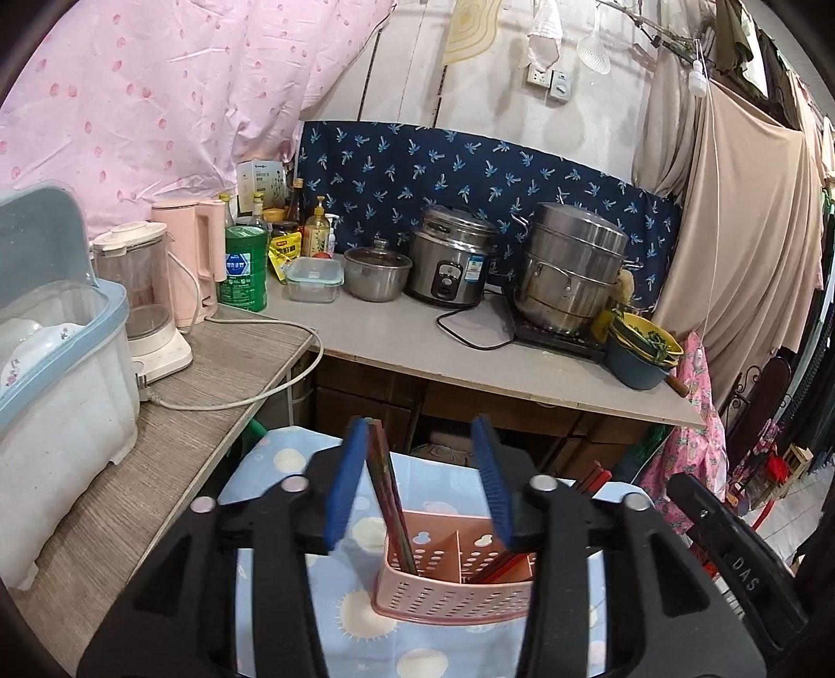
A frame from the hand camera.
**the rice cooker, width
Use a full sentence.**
Width-wise, the rice cooker comes in at 22.4 centimetres.

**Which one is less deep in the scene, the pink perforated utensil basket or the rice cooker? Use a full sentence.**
Checking the pink perforated utensil basket against the rice cooker, the one with less depth is the pink perforated utensil basket.

